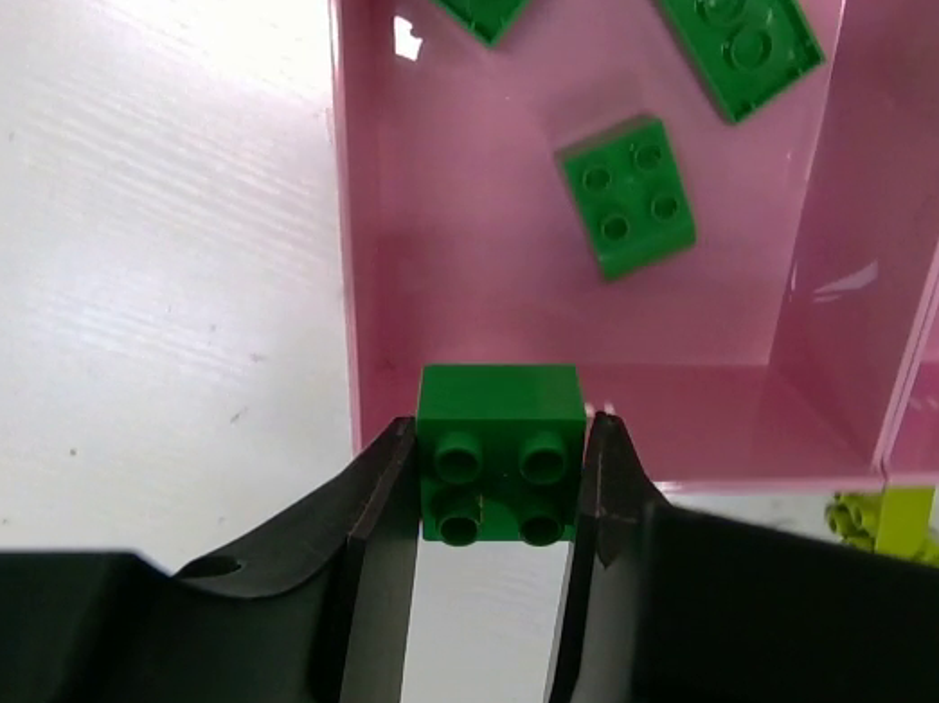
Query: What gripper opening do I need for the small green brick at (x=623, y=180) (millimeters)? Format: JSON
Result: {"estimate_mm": 31}
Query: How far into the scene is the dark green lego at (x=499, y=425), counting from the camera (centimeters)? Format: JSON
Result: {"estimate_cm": 13.2}
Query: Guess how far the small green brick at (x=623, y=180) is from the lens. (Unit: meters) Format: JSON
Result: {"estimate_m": 0.213}
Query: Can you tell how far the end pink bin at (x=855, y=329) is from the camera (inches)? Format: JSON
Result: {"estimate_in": 8.2}
